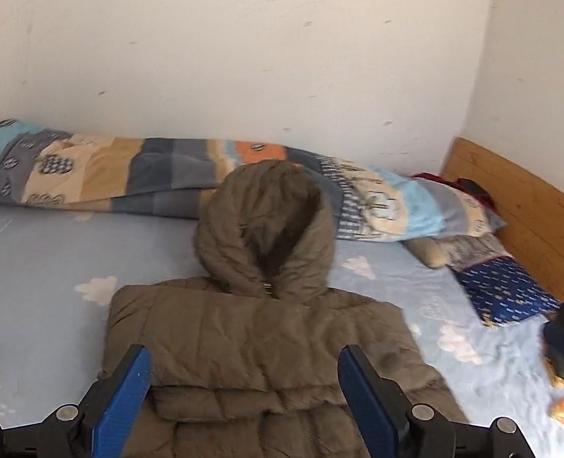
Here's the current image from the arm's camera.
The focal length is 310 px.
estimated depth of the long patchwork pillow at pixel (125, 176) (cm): 67.2
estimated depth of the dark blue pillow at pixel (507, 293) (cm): 70.1
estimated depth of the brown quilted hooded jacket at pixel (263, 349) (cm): 33.4
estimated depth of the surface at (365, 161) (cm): 131.1
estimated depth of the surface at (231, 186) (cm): 60.0
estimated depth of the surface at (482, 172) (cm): 117.6
